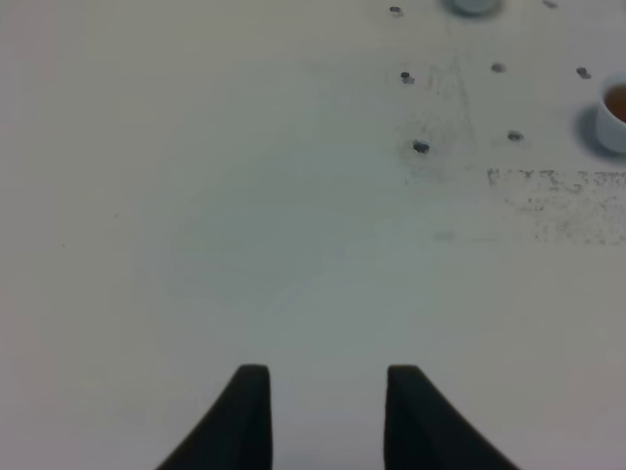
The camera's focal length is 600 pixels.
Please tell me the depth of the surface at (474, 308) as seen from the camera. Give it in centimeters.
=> Approximately 36.1 cm
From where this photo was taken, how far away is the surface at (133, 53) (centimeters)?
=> Approximately 47.0 cm
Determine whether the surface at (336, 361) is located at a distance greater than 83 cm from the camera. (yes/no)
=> No
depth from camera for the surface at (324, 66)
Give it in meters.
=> Approximately 0.468 m
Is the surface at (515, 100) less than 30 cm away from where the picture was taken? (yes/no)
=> No
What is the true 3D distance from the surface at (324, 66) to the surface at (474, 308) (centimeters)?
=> Approximately 22.2 cm
